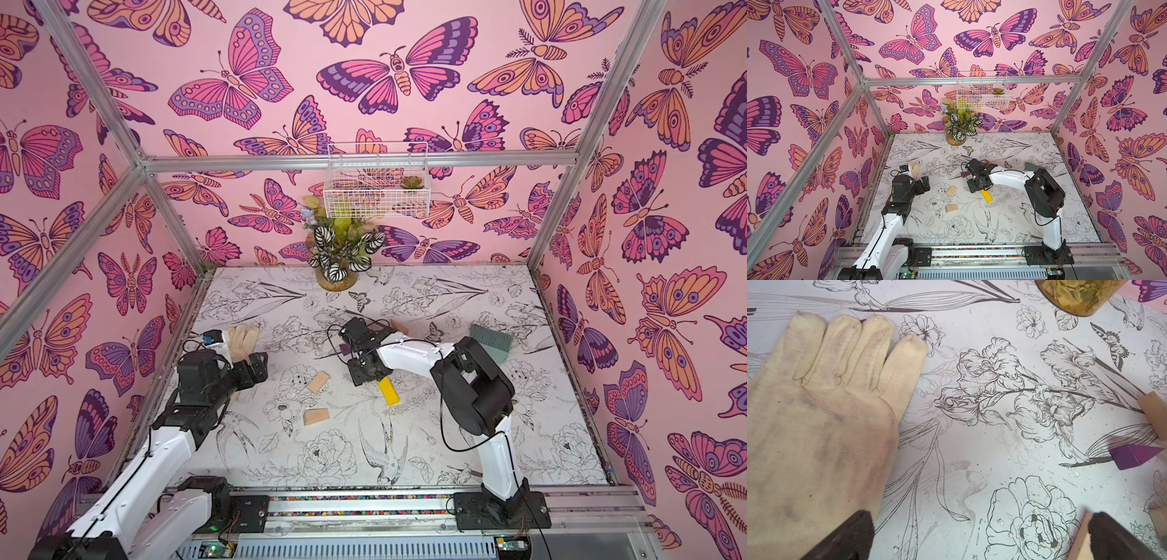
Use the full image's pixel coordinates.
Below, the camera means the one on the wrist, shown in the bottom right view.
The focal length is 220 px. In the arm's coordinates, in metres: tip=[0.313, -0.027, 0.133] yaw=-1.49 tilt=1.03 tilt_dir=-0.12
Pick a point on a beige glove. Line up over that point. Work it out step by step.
Beige glove: at (787, 426)
Where the gripper would land: (938, 531)
Offset right in the picture ≈ -0.135 m
Offset up in the picture ≈ 0.073 m
Picture right, in the arm's axes = (cos(yaw), sin(yaw)) = (cos(-1.49), sin(-1.49)) = (0.081, -0.997)
Picture up, in the arm's axes = (-sin(yaw), cos(yaw)) = (0.997, 0.081)
Move = offset right * picture right + offset up * picture up = -0.135 * (0.081, -0.997) + 0.073 * (0.997, 0.081) = (0.062, 0.141) m
New position = tip + move = (0.313, -0.027) + (0.062, 0.141) = (0.375, 0.114) m
Distance to move = sqrt(0.062^2 + 0.141^2) = 0.154 m
Already lined up (within 0.02 m)? 0.154 >= 0.02, so no
